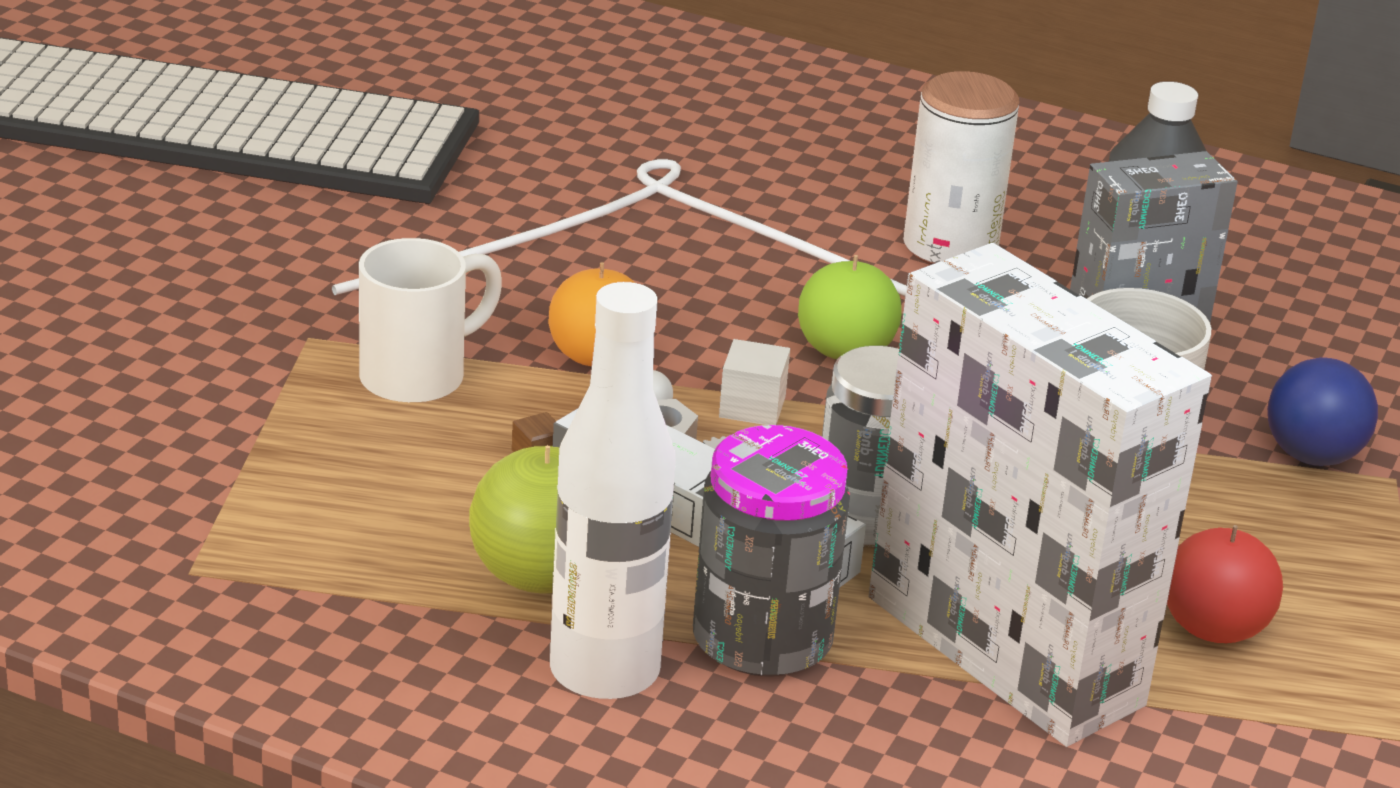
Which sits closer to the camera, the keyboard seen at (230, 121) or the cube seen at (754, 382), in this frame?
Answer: The cube
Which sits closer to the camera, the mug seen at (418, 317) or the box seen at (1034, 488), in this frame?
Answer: The box
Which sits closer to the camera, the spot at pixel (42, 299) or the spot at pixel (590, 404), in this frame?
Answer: The spot at pixel (590, 404)
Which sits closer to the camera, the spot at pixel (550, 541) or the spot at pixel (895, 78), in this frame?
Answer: The spot at pixel (550, 541)
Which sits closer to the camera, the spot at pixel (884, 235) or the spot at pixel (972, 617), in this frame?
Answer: The spot at pixel (972, 617)
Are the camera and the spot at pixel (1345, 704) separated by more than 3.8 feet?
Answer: Yes
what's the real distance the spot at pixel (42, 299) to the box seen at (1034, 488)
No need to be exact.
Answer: 2 feet
